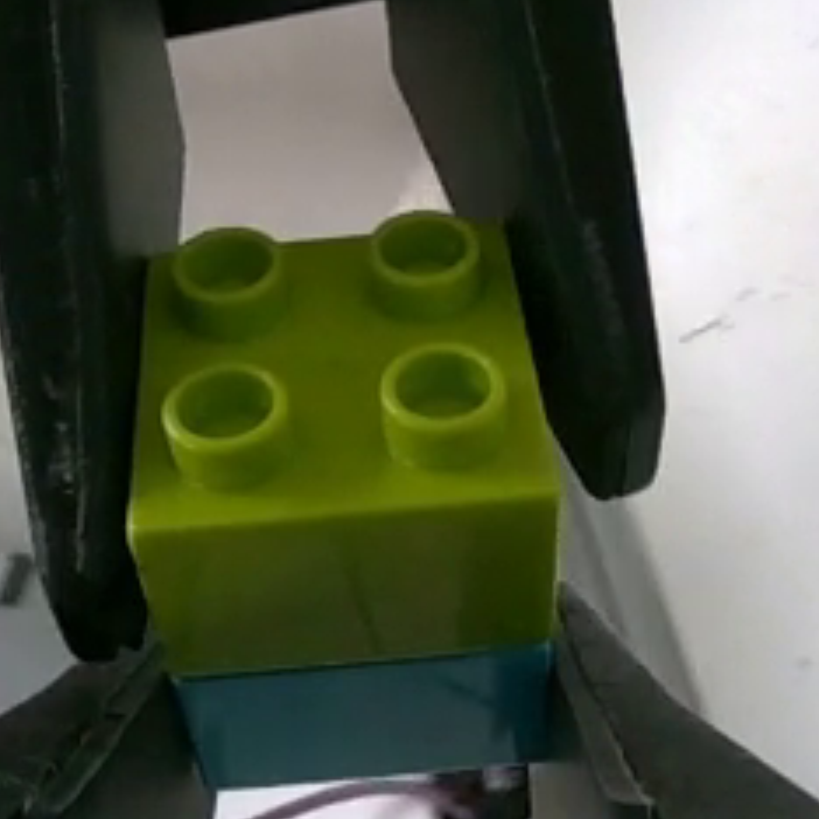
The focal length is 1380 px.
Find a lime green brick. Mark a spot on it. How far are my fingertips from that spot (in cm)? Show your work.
Where the fingertips would meet: pixel (375, 608), depth ≈ 14.9 cm
Lime green brick: pixel (348, 491), depth ≈ 9.9 cm
Ahead = object depth - fingertip depth = 9.9 - 14.9 = -5.0 cm
Right of the fingertips ≈ 0.0 cm
Down from the fingertips ≈ -1.5 cm
Total distance = √(ahead² + right² + down²) = √((-5.0)² + 0.0² + (-1.5)²) = 5.2 cm
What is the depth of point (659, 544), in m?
0.488
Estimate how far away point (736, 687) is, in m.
0.433
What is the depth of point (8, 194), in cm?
9.8
